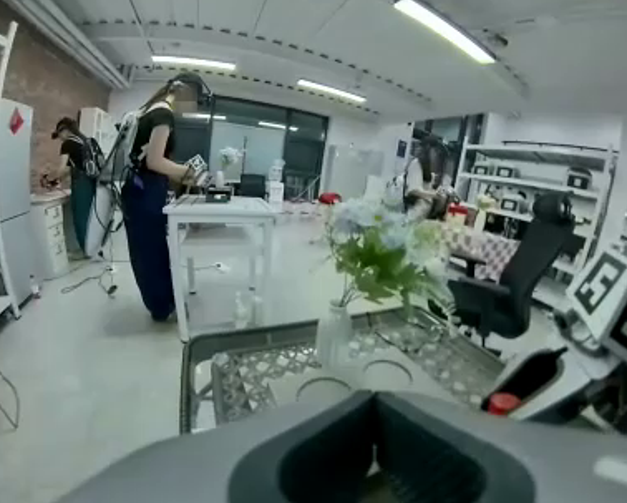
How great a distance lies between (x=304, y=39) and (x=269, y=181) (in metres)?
2.656

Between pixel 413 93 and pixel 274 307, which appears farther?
pixel 413 93

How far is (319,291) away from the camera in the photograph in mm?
2333

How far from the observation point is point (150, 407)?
1047 millimetres

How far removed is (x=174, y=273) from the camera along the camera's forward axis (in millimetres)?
1337

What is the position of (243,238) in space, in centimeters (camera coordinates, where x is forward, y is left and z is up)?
(157.0, 43.9, 8.4)

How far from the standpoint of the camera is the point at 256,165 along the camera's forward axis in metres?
5.019

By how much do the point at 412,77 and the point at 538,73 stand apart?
180.5 cm

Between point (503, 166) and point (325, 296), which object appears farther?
point (503, 166)

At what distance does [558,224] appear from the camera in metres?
0.844

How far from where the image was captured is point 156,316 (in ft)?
5.471

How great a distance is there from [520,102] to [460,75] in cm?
102.3

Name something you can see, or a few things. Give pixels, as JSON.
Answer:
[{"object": "red cap", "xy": [501, 405]}]

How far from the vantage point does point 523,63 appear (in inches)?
74.26

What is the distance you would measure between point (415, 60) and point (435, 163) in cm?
185.3

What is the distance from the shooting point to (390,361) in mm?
384

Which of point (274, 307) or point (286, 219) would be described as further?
point (286, 219)

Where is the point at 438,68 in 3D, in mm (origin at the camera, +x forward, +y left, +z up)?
(2709, -1572, 2535)
